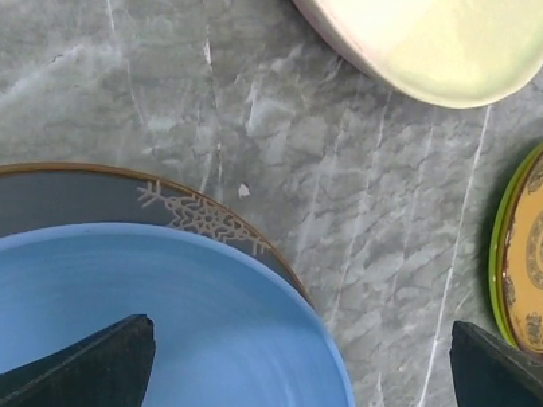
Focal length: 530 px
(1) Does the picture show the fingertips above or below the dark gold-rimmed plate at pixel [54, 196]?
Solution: Below
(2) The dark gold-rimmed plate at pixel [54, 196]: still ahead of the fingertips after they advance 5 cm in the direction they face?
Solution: No
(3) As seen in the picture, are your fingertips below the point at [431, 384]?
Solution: No
